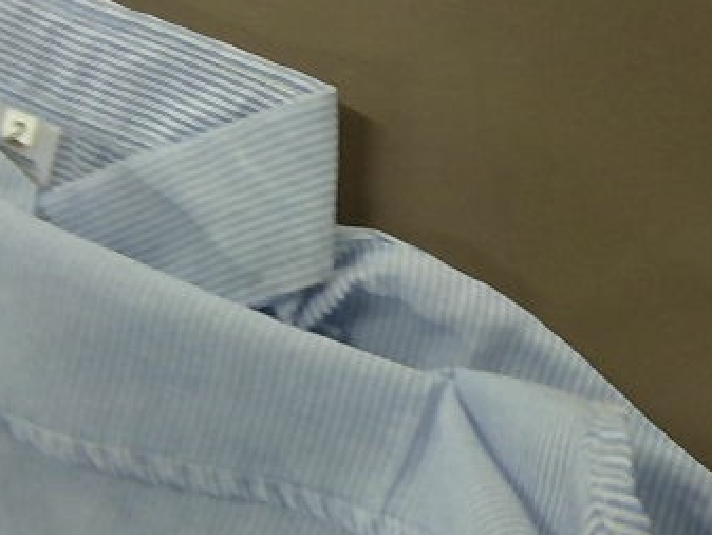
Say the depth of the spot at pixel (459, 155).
9.5 in

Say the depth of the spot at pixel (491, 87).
9.4 in

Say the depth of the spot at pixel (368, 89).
9.8 in

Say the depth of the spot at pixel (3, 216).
9.8 in

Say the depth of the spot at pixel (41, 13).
10.6 in

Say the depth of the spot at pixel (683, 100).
8.9 in

